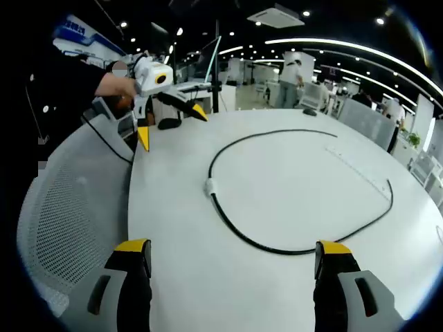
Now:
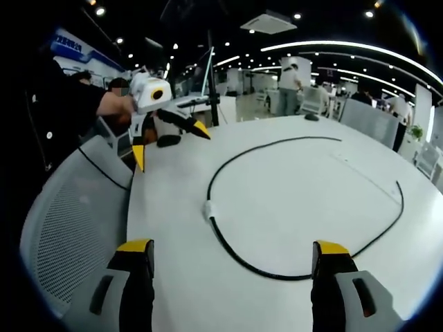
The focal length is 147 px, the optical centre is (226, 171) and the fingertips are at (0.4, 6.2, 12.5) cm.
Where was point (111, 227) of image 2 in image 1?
[113, 204]
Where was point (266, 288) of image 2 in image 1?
[263, 260]
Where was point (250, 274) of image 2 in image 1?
[248, 246]
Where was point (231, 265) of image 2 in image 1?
[230, 238]
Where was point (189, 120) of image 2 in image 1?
[188, 103]
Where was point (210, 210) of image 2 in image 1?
[211, 188]
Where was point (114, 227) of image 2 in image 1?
[116, 203]
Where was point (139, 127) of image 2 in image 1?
[142, 110]
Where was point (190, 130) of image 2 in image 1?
[191, 114]
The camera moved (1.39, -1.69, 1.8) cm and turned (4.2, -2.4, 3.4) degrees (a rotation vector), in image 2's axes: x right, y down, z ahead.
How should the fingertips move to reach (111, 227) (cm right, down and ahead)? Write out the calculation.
Same point in image 1: (113, 204)
Lens distortion: too large to triangulate
Depth by eye ≈ 19.9 cm
Right of the camera ≈ -21.6 cm
Down from the camera ≈ 10.5 cm
Offset = (right, down, depth) − fingertips = (-21.6, 10.5, 19.9) − (0.4, 6.2, 12.5) = (-22.0, 4.3, 7.4) cm
Between the fingers? no
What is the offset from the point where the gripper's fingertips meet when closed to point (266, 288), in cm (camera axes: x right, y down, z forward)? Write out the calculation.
Same point in image 1: (263, 260)
Lens distortion: too large to triangulate
Depth by eye ≈ 13.4 cm
Right of the camera ≈ 4.9 cm
Down from the camera ≈ 14.4 cm
Offset = (right, down, depth) − fingertips = (4.9, 14.4, 13.4) − (0.4, 6.2, 12.5) = (4.5, 8.2, 0.9) cm
Between the fingers? no
